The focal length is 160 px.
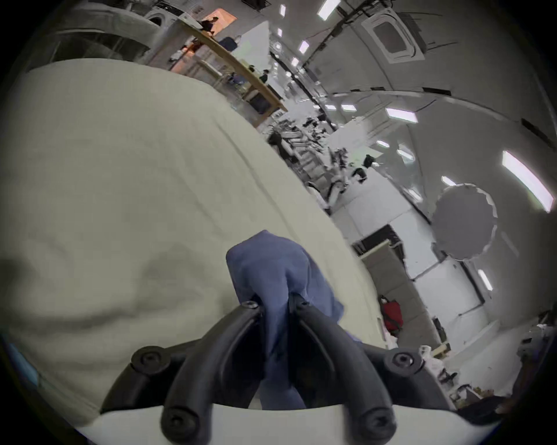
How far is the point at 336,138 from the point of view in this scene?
17.055 ft

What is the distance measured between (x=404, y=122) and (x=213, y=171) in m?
7.554

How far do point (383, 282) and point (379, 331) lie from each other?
604mm

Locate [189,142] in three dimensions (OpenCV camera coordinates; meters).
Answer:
(-0.186, -0.170, 0.286)

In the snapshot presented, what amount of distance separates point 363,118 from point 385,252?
18.421 ft

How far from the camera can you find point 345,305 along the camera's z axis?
47.8cm

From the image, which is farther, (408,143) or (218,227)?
(408,143)

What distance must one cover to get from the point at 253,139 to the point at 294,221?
0.513 m

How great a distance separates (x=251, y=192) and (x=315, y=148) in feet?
15.037

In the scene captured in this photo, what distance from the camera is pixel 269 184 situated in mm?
537

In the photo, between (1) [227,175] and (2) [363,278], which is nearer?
(1) [227,175]

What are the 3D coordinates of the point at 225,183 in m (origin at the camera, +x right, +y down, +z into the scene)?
(-0.107, -0.080, 0.314)

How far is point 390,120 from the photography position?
4503mm

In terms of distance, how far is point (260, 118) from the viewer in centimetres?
150.9

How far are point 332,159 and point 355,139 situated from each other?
11.988 feet

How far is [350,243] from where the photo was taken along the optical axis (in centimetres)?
306.5

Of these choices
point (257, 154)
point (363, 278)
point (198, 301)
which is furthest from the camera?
point (363, 278)

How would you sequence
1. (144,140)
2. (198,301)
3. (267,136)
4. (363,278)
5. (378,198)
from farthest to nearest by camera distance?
(267,136) → (378,198) → (363,278) → (144,140) → (198,301)

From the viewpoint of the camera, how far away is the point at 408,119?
2.729m

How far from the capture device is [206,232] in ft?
0.674

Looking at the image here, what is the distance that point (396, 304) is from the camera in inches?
37.65

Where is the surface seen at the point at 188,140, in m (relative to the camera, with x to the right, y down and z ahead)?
(-0.190, -0.173, 0.284)

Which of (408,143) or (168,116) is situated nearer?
(168,116)
